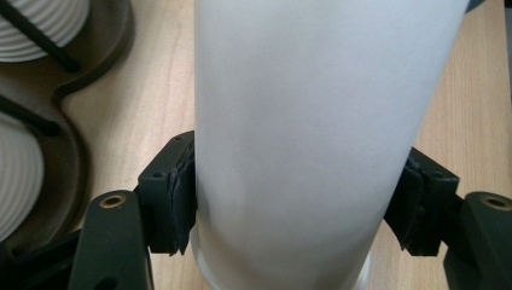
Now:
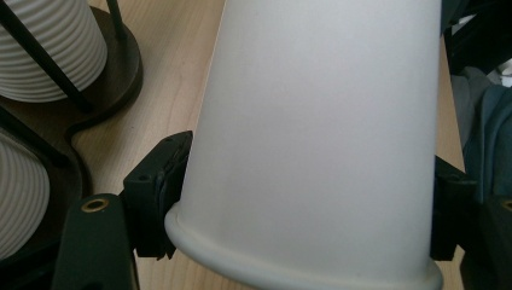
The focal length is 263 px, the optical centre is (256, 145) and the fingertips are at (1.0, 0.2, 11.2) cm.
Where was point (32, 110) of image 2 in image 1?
[10, 71]
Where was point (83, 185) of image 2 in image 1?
[80, 155]
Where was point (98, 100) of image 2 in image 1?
[85, 57]
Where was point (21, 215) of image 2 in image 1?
[11, 193]
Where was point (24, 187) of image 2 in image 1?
[9, 163]
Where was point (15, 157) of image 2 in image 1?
out of view
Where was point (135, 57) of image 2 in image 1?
[123, 2]
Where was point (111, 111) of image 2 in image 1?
[102, 69]
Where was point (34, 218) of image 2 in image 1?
[28, 195]
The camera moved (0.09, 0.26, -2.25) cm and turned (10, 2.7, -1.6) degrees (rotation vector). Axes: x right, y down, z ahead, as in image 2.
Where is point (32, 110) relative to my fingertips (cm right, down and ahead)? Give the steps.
Match in image 1: (10, 71)
Lens distortion: small
With the camera's turn undone = (10, 71) rotated by (-10, -2.7, 1.6) degrees = (-3, 109)
Disparity in x = -3 - 32 = -35 px
Pixels from centre = -3 - 256 = -259 px
Depth = (focal length × move right - pixels from centre × move ahead) / disparity = (263 × 0.09 - (-259) × (-2.25)) / (-35) = (23.67 - 582.75) / (-35) = -559.08 / (-35) = 16.0 cm
Right of the camera ≈ -13.8 cm
Down from the camera ≈ -2.1 cm
From the fingertips = (right, down, depth) - fingertips = (-13.8, -2.1, 16.0) - (1.0, 0.2, 11.2) = (-14.8, -2.3, 4.8) cm
Between the fingers? no
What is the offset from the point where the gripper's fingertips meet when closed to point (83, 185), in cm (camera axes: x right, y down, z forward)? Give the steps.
Match in image 1: (80, 155)
Lens distortion: small
With the camera's turn undone = (80, 155) rotated by (-10, -2.7, 1.6) degrees = (57, 197)
Disparity in x = 57 - 83 = -26 px
Pixels from centre = 57 - 256 = -199 px
Depth = (focal length × move right - pixels from centre × move ahead) / disparity = (263 × 0.09 - (-199) × (-2.25)) / (-26) = (23.67 - 447.75) / (-26) = -424.08 / (-26) = 16.3 cm
Right of the camera = (x - centre x) × depth / focal length = (83 - 256) × 16.3 / 263 = -10.7 cm
Down from the camera = (y - centre y) × depth / focal length = (185 - 145) × 16.3 / 263 = 2.5 cm
From the fingertips = (right, down, depth) - fingertips = (-10.7, 2.5, 16.3) - (1.0, 0.2, 11.2) = (-11.7, 2.3, 5.1) cm
Between the fingers? no
